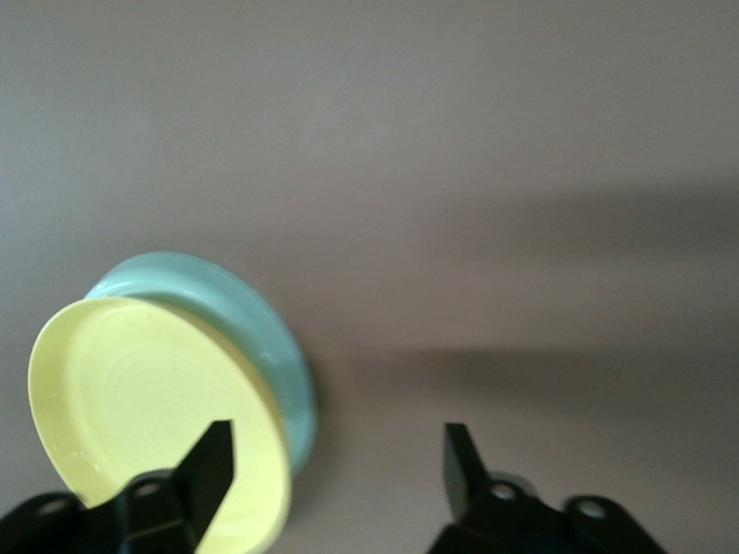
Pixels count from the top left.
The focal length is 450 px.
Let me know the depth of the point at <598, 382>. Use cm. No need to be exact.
22 cm

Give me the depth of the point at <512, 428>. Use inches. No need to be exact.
9 in

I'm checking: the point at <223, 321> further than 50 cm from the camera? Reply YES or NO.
NO

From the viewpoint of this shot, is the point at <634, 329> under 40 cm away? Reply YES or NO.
YES

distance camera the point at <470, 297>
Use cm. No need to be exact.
22 cm

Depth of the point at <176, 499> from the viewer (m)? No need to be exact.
0.11 m

